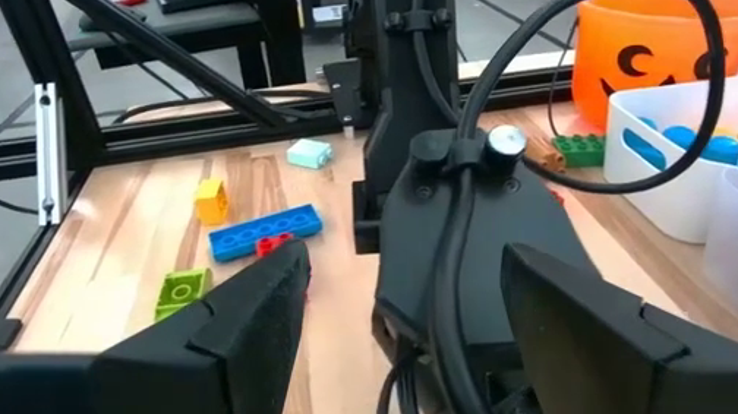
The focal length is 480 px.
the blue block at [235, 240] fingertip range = 32.3 cm
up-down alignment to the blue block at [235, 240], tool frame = down: 13.7 cm
